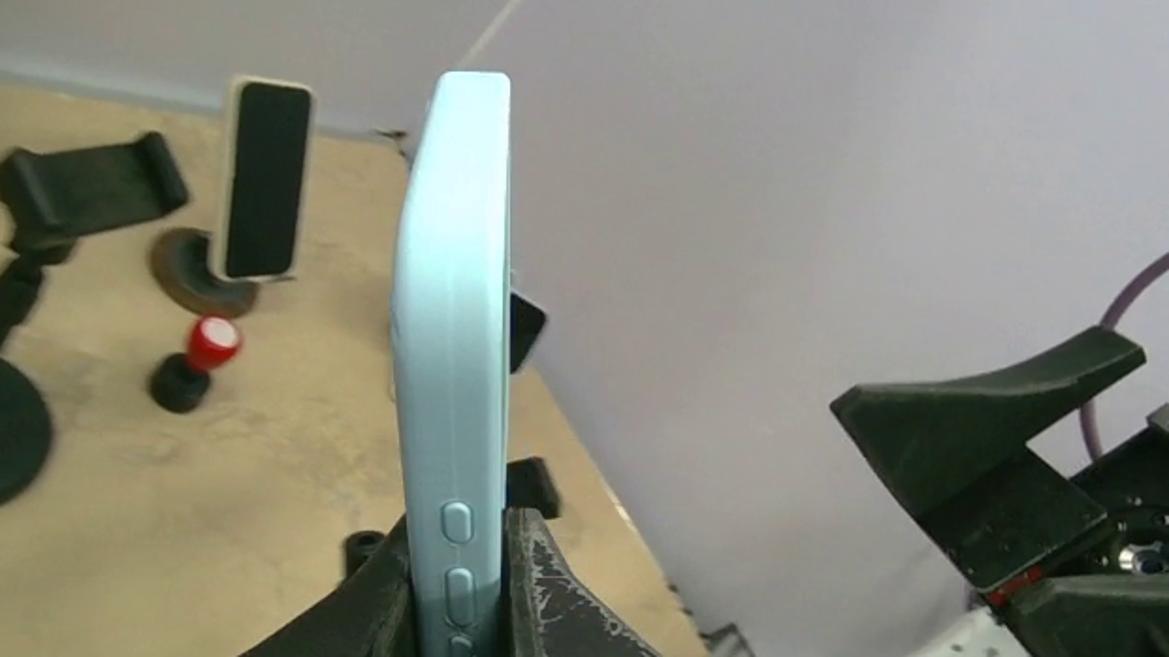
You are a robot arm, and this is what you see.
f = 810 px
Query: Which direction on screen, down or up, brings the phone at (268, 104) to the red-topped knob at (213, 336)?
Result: down
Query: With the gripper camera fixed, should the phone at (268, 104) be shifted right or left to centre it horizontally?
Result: right
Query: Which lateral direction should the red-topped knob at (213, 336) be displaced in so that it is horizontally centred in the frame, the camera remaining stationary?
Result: right
